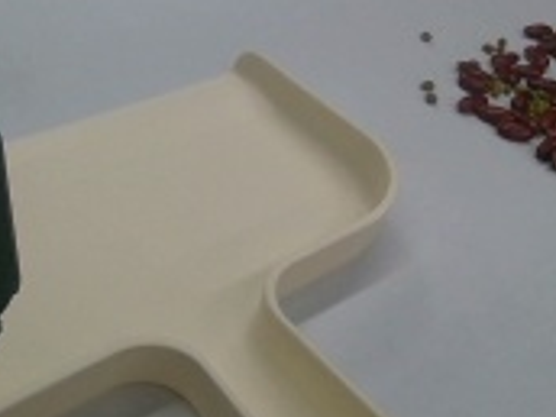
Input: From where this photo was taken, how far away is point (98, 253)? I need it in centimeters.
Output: ~20.2 centimeters
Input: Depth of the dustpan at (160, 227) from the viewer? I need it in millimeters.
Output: ~213 millimeters
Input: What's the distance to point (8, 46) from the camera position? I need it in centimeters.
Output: ~27.7 centimeters
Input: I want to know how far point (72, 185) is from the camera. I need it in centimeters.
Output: ~22.1 centimeters
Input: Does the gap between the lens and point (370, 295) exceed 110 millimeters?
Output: yes
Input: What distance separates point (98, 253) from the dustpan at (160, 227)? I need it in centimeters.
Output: ~2.0 centimeters
